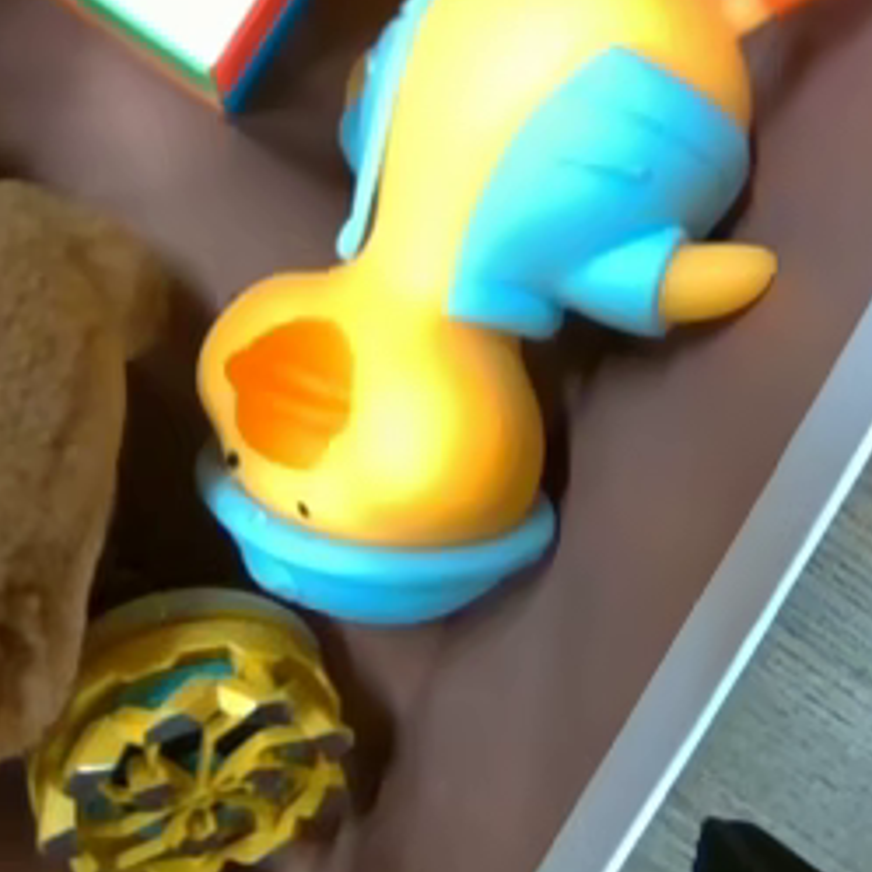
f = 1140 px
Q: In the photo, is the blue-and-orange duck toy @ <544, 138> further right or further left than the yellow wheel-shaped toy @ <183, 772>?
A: Right
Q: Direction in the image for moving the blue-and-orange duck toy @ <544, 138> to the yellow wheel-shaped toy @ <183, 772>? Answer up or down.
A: Down
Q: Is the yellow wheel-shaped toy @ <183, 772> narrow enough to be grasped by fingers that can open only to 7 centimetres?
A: Yes
